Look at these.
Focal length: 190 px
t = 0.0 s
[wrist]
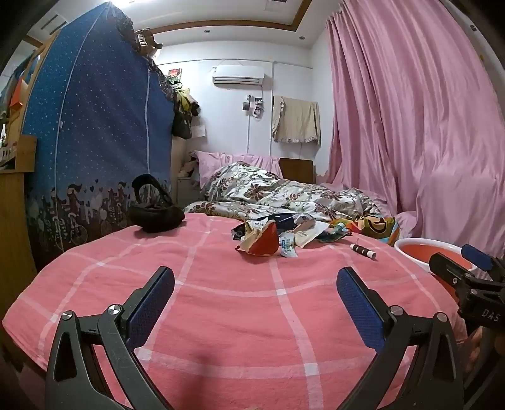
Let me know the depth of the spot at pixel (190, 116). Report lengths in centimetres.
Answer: Close to 240.1 cm.
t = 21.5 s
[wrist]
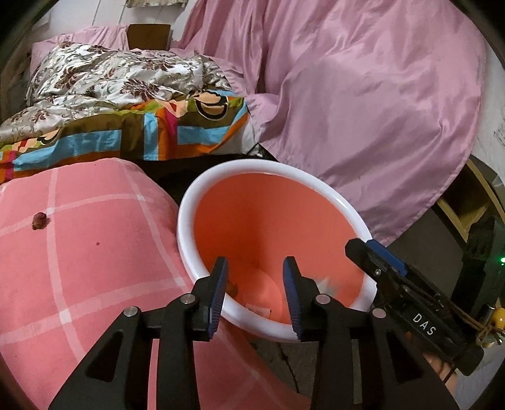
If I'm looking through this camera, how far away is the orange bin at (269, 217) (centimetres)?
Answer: Depth: 38.3 cm.
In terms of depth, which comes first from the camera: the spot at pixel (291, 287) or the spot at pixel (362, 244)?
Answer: Closer: the spot at pixel (291, 287)
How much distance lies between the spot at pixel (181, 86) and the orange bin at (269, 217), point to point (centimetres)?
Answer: 71.8 cm or so.
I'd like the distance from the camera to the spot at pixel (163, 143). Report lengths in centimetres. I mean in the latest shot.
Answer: Maybe 50.2 cm.
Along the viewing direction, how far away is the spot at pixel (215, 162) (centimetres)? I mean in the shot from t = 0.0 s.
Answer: Looks like 248.2 cm.
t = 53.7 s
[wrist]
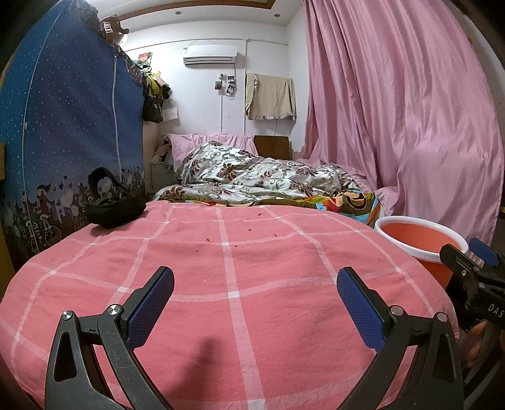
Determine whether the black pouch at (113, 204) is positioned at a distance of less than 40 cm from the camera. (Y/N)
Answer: Y
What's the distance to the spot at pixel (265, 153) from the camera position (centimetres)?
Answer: Roughly 263.7 cm from the viewpoint.
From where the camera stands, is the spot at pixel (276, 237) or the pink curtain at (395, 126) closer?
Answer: The spot at pixel (276, 237) sits closer.
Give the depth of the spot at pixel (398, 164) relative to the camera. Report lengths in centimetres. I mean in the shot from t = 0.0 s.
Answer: 112.2 cm, roughly.
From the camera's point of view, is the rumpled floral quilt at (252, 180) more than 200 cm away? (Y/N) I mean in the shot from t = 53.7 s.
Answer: N
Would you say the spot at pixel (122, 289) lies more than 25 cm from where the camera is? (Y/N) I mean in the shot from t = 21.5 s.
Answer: N
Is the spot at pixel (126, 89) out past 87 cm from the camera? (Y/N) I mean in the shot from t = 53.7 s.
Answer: Y
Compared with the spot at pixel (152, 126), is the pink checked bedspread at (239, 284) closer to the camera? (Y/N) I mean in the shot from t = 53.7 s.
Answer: Y
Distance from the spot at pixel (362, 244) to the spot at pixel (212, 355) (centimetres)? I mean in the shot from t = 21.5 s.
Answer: They're about 14.7 cm apart.
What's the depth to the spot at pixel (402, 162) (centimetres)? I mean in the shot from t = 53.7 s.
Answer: The spot at pixel (402, 162) sits about 66.4 cm away.
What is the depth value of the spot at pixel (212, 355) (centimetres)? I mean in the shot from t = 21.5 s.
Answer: The camera is 11.1 cm from the spot at pixel (212, 355).
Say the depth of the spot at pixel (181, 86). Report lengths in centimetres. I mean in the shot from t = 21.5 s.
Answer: Roughly 67.0 cm.
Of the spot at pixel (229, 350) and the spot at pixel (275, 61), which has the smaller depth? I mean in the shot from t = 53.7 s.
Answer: The spot at pixel (229, 350) is the nearer one.
